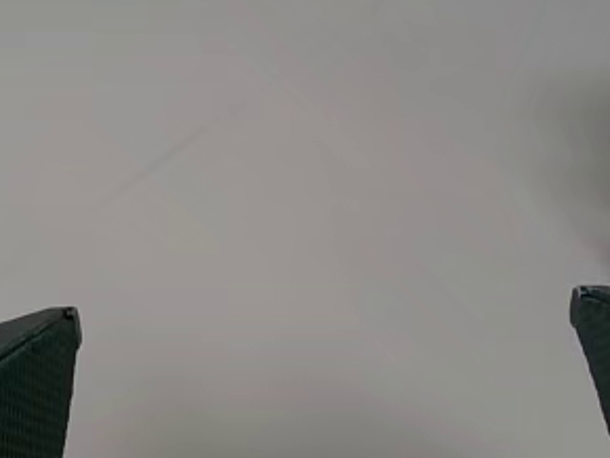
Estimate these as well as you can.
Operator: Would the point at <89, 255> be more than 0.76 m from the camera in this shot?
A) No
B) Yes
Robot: A
